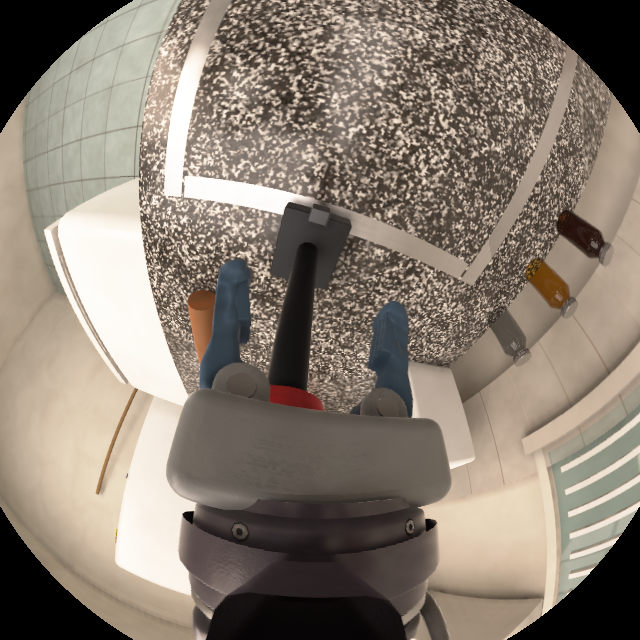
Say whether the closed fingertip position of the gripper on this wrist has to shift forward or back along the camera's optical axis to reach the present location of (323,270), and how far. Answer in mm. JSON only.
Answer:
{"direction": "forward", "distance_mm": 193}

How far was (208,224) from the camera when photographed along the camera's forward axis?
0.292m

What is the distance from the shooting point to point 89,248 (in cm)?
34.5

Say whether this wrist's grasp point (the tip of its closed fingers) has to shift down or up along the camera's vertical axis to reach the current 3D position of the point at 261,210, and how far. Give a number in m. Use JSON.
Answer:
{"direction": "up", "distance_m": 0.140}

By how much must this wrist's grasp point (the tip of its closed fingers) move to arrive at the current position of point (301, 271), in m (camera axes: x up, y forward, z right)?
(0.037, 0.108, -0.018)

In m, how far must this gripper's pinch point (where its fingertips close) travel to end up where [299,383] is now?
0.059

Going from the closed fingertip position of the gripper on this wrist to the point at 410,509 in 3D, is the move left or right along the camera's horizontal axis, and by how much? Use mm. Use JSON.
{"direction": "right", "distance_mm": 22}

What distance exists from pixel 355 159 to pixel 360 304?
0.797ft

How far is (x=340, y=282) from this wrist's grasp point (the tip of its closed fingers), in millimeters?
249

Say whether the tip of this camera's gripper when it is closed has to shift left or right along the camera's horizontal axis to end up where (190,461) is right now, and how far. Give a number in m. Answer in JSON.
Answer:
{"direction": "left", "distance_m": 0.023}

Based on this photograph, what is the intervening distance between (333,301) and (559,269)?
0.804 metres

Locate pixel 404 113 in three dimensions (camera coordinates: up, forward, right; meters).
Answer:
(0.254, 0.176, 0.104)

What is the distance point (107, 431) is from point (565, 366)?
8.441ft

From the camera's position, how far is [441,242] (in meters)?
0.300

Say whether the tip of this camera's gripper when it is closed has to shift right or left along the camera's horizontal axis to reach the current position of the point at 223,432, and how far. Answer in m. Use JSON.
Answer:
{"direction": "left", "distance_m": 0.018}

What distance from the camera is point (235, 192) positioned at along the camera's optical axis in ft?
0.853

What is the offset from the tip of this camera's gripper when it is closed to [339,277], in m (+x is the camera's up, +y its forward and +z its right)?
(0.055, 0.235, 0.033)

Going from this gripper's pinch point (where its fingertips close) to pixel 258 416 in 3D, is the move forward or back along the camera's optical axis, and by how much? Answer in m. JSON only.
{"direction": "back", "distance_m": 0.079}

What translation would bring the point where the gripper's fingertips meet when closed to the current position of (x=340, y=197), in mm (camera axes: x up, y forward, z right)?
(150, 144, 29)

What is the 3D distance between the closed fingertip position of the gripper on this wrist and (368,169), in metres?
0.222
